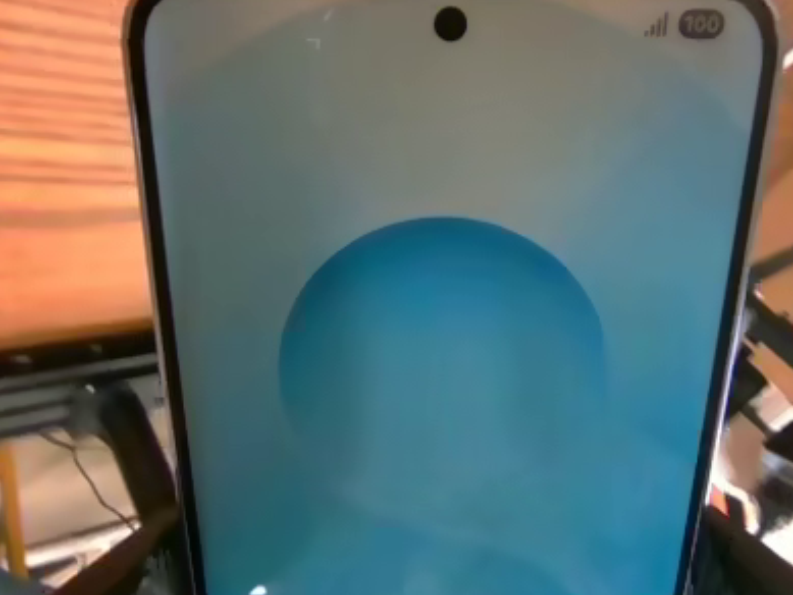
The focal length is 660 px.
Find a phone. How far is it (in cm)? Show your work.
Location: (451, 143)
Endpoints: (157, 319), (736, 319)
Size in the image = 736 - 157 = 579 px
Physical size ≈ 7.1 cm
Depth = focal length · physical size / size in the image = 660 · 7.1 / 579 = 8.1 cm
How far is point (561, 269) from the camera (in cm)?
7.9
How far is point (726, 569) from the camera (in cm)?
7.8
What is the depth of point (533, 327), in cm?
8.1
